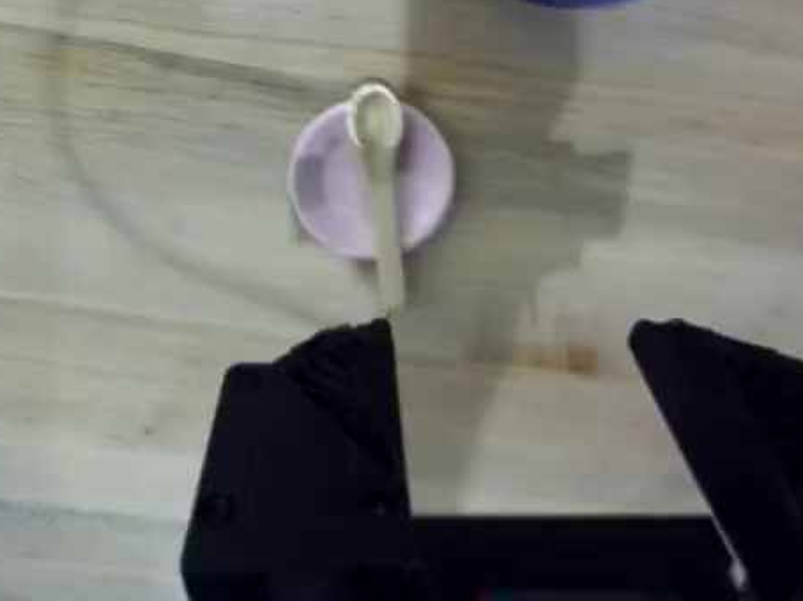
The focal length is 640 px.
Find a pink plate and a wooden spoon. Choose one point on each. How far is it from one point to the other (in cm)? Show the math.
Pink plate: at (333, 188), depth ≈ 31.5 cm
Wooden spoon: at (379, 175), depth ≈ 30.1 cm
Difference in the image plane ≈ 2.3 cm
Depth difference = 31.5 - 30.1 = 1.4 cm
Total distance = sqrt(difference in the image plane^2 + depth difference^2) = sqrt(2.3^2 + 1.4^2) = 2.7 cm
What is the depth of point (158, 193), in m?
0.321
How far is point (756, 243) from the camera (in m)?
0.339
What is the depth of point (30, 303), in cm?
34.3
